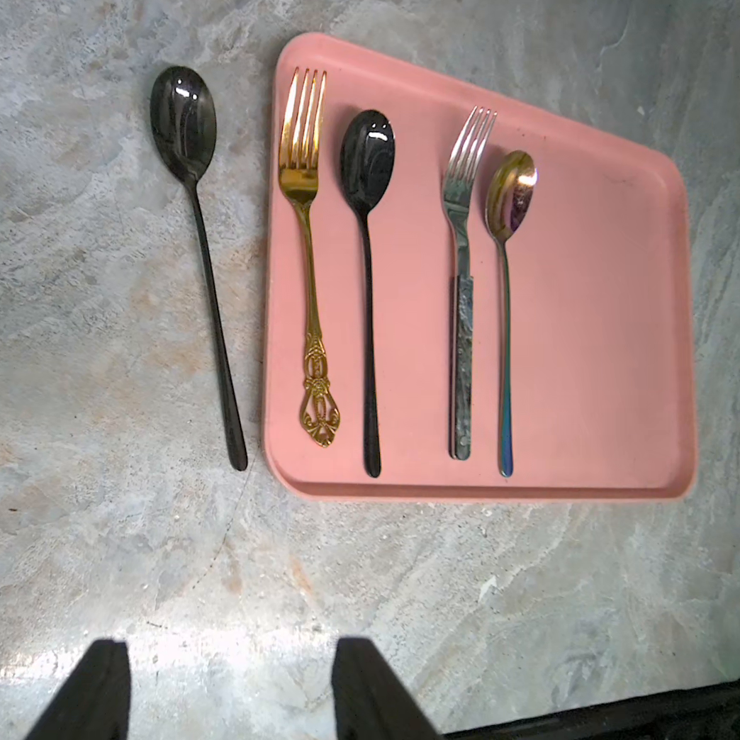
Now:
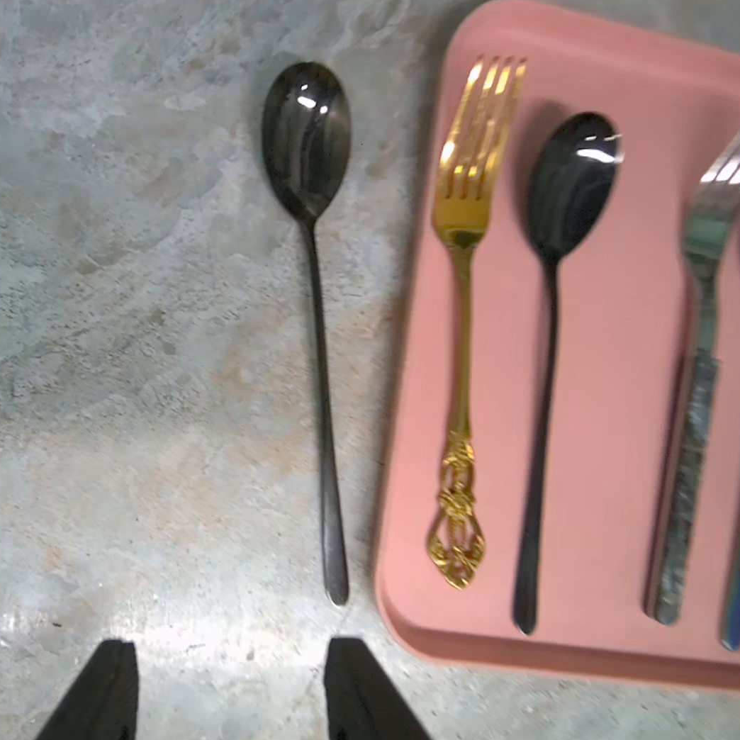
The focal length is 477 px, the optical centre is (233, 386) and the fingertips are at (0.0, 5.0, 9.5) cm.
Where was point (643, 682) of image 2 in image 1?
[455, 504]
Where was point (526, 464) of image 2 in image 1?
[362, 355]
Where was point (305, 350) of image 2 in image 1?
[197, 279]
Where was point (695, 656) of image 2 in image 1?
[486, 484]
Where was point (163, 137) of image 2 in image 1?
[73, 119]
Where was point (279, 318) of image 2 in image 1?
[175, 256]
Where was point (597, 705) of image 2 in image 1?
[429, 528]
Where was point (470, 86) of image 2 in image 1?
[293, 89]
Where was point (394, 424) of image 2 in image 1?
[267, 332]
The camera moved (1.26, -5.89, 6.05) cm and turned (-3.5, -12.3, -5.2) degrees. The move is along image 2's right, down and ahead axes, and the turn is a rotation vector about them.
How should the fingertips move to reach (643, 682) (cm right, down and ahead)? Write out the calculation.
Match in image 1: (455, 504)
Lens distortion: small
Without the rotation = (455, 504) rotated by (3.5, 12.3, 5.2) degrees = (578, 514)
Disparity in y = 514 - 682 = -168 px
Pixels from centre = 514 - 386 = 128 px
Depth = (focal length × move down - pixels from centre × move ahead) / disparity = (477 × (-5.89) - 128 × 6.05) / (-168) = (-2809.53 - 774.4) / (-168) = -3583.93 / (-168) = 21.3 cm
Right of the camera ≈ 18.5 cm
Down from the camera ≈ 12.4 cm
From the fingertips = (right, down, depth) - fingertips = (18.5, 12.4, 21.3) - (0.0, 5.0, 9.5) = (18.5, 7.4, 11.8) cm
Between the fingers? no
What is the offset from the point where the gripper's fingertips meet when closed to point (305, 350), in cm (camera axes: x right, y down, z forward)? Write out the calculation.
Match in image 1: (197, 279)
Lens distortion: small, but non-square pixels can throw off triangulation
Estimated depth ≈ 20.8 cm
Right of the camera = (x - centre x) × depth / focal length = (305 - 233) × 20.8 / 477 = 3.1 cm
Down from the camera = (y - centre y) × depth / focal length = (350 - 386) × 20.8 / 477 = -1.6 cm
From the fingertips = (right, down, depth) - fingertips = (3.1, -1.6, 20.8) - (0.0, 5.0, 9.5) = (3.1, -6.6, 11.3) cm
Between the fingers? no
